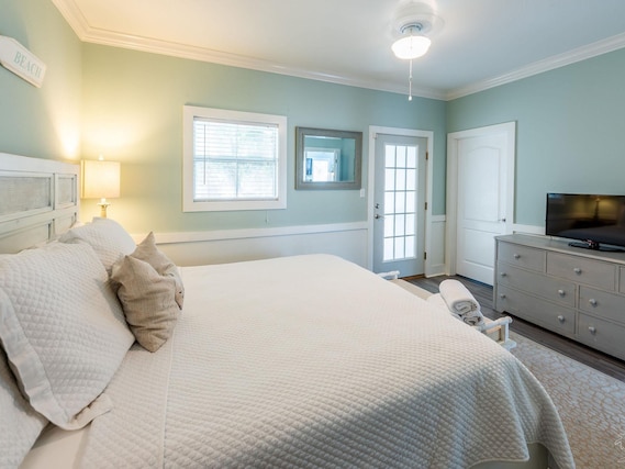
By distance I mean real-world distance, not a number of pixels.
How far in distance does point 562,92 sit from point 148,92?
12.7 ft

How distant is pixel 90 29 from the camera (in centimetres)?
272

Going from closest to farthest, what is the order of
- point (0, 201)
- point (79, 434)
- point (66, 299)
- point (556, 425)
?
point (79, 434)
point (66, 299)
point (556, 425)
point (0, 201)

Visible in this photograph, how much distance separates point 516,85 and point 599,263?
2128 mm

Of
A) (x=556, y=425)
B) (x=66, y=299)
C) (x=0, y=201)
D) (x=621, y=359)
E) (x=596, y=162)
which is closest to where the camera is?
(x=66, y=299)

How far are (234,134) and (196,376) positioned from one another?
2683mm

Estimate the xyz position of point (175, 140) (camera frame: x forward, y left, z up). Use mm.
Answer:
(3105, 1257, 869)

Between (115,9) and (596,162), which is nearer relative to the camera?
(115,9)

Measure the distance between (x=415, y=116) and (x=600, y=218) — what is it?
2319 millimetres

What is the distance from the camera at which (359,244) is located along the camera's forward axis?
3984mm

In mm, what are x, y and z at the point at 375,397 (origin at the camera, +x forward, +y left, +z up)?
(992, -190, -489)

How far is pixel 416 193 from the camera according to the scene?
4339 millimetres

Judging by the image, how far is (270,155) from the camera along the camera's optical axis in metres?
3.48

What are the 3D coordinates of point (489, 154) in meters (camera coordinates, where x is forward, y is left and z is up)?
(3.94, -2.15, 0.97)

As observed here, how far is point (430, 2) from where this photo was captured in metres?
2.22

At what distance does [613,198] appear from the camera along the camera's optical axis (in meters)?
2.57

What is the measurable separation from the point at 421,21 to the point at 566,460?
8.69ft

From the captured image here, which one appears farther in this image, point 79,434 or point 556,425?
point 556,425

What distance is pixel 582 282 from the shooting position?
2.56 m

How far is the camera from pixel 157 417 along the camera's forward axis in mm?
884

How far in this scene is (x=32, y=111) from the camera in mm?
1936

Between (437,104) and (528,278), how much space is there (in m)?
2.54

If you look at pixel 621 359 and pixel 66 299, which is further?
pixel 621 359
